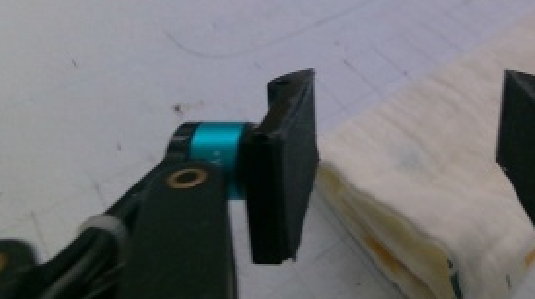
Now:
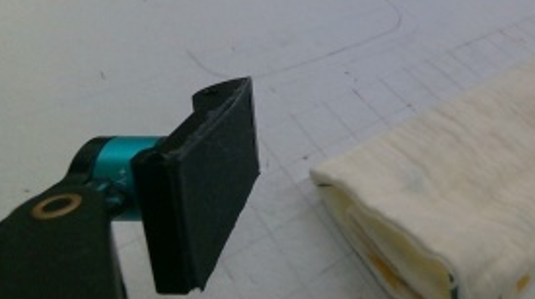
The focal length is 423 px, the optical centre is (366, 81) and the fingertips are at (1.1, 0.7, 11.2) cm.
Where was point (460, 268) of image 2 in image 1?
[459, 253]
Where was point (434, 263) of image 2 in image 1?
[432, 248]
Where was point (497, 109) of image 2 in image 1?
[497, 72]
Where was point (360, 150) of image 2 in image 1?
[351, 126]
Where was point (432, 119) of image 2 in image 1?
[428, 87]
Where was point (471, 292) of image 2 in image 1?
[473, 276]
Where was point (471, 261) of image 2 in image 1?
[472, 243]
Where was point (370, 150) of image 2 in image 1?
[361, 125]
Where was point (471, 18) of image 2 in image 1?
out of view
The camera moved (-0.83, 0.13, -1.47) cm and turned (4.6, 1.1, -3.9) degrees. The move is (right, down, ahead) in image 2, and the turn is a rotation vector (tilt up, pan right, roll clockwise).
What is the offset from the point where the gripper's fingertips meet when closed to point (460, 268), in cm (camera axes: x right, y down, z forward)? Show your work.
Match in image 1: (459, 253)
Lens distortion: small
With the camera's turn undone = (459, 253) rotated by (-4.6, -1.1, 3.9) degrees = (440, 299)
Disparity in y = 299 - 268 = 31 px
Pixels from centre = 299 - 81 = 218 px
Depth = (focal length × move down - pixels from centre × move ahead) / disparity = (423 × 0.13 - 218 × (-1.47)) / 31 = (54.99 - (-320.46)) / 31 = 375.45 / 31 = 12.1 cm
Right of the camera = (x - centre x) × depth / focal length = (460 - 366) × 12.1 / 423 = 2.7 cm
Down from the camera = (y - centre y) × depth / focal length = (268 - 81) × 12.1 / 423 = 5.3 cm
Offset = (right, down, depth) - fingertips = (2.7, 5.3, 12.1) - (1.1, 0.7, 11.2) = (1.6, 4.6, 0.9) cm
Between the fingers? no
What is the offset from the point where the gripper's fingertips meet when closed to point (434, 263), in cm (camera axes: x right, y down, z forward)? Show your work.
Match in image 1: (432, 248)
Lens distortion: small
With the camera's turn undone = (432, 248) rotated by (-4.6, -1.1, 3.9) degrees = (413, 292)
Disparity in y = 292 - 263 = 29 px
Pixels from centre = 292 - 81 = 211 px
Depth = (focal length × move down - pixels from centre × move ahead) / disparity = (423 × 0.13 - 211 × (-1.47)) / 29 = (54.99 - (-310.17)) / 29 = 365.16 / 29 = 12.6 cm
Right of the camera = (x - centre x) × depth / focal length = (434 - 366) × 12.6 / 423 = 2.0 cm
Down from the camera = (y - centre y) × depth / focal length = (263 - 81) × 12.6 / 423 = 5.4 cm
Offset = (right, down, depth) - fingertips = (2.0, 5.4, 12.6) - (1.1, 0.7, 11.2) = (0.9, 4.7, 1.4) cm
Between the fingers? no
